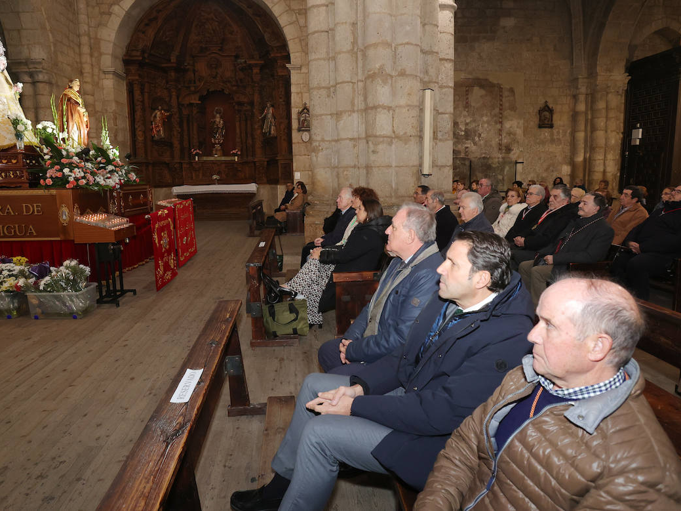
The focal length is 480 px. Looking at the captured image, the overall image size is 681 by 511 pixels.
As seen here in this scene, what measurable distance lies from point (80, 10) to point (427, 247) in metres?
12.0

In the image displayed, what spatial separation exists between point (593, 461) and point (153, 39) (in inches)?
560

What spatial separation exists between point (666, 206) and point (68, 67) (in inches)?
453

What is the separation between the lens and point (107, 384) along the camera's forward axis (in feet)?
11.1

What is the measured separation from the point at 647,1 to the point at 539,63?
2.89 m

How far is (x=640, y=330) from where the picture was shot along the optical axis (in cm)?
117

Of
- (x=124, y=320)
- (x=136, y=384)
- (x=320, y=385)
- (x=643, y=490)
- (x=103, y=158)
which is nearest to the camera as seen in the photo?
(x=643, y=490)

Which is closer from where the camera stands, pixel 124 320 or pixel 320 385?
pixel 320 385

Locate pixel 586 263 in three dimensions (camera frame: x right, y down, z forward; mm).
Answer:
(2183, 70, 4271)

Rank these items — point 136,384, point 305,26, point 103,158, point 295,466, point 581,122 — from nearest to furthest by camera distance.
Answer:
1. point 295,466
2. point 136,384
3. point 103,158
4. point 305,26
5. point 581,122

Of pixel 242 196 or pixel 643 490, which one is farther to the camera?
pixel 242 196

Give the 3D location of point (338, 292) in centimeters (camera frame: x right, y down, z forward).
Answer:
(-2, 28, 366)

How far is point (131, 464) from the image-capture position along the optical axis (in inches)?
55.3

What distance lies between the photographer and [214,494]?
2284mm

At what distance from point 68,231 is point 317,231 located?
3089 millimetres

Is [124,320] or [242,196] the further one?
[242,196]

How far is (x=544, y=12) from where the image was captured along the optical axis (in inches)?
524

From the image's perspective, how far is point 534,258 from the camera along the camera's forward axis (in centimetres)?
508

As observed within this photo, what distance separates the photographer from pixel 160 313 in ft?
16.3

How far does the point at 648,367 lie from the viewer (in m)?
3.55

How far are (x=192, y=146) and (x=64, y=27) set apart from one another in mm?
4505

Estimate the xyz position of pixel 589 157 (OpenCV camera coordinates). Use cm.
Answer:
(698, -274, 1349)

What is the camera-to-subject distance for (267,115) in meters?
13.6
